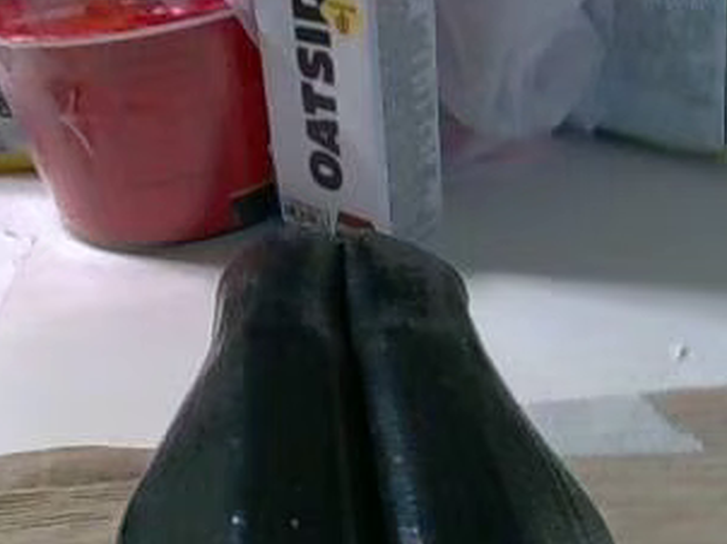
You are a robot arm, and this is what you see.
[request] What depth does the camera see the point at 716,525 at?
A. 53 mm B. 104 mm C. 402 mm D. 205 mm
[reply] D.
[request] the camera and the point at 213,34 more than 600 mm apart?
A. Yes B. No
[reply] B.
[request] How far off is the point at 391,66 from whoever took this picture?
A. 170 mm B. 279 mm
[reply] B.
